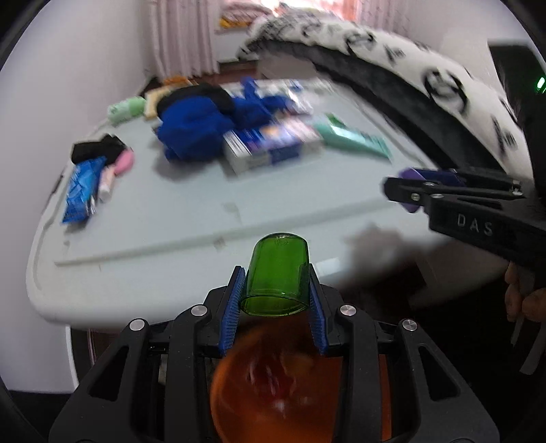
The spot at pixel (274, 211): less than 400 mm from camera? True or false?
True
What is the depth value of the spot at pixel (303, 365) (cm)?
Approximately 36.1 cm.
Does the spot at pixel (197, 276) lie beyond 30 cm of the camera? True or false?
False
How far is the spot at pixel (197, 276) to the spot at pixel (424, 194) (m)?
About 0.182 m.
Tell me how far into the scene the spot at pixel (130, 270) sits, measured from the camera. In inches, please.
6.3 in from the camera.
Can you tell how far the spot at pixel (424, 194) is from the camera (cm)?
I'd estimate 11.2 cm.
